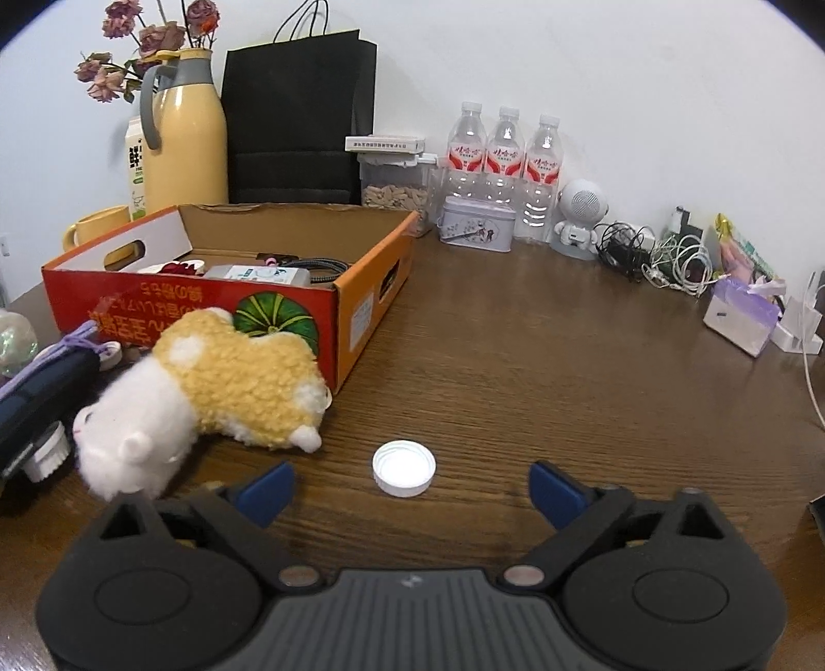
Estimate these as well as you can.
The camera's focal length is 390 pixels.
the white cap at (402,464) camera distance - 180 mm
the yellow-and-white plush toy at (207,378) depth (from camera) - 158 mm
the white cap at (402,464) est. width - 30 mm
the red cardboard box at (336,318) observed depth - 200 mm
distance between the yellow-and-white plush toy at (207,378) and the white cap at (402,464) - 100 mm
